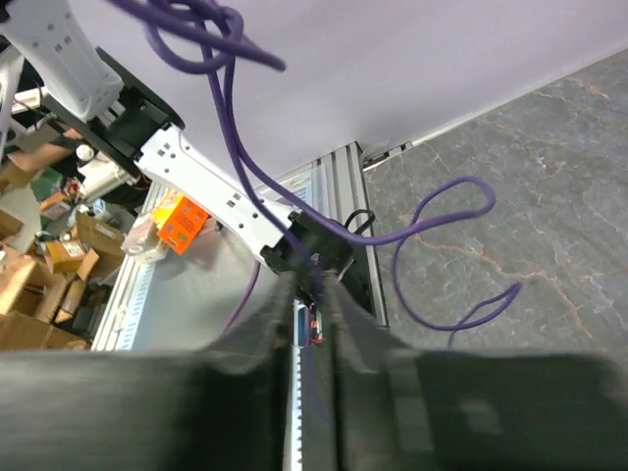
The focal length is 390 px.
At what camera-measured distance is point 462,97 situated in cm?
61.5

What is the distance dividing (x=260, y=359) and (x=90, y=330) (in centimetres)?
263.9

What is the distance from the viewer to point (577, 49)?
550mm

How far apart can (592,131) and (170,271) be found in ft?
2.330

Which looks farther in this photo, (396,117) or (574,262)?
(396,117)

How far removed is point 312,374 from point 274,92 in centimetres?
42.4

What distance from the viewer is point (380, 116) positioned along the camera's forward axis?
0.641m

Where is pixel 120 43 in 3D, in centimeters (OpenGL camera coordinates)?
(-27.5, 27.5, -54.2)

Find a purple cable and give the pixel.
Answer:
(229,98)

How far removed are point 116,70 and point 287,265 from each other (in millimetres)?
281

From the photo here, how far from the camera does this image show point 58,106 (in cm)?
39.3

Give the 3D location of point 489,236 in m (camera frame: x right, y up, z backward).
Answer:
(0.205, -0.001, -0.443)

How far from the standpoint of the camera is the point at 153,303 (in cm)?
72.0

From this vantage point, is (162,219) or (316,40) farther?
(162,219)

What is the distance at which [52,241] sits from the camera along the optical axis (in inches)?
92.40

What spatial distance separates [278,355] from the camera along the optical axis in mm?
79

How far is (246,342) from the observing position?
0.084m

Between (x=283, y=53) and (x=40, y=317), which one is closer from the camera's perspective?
(x=283, y=53)
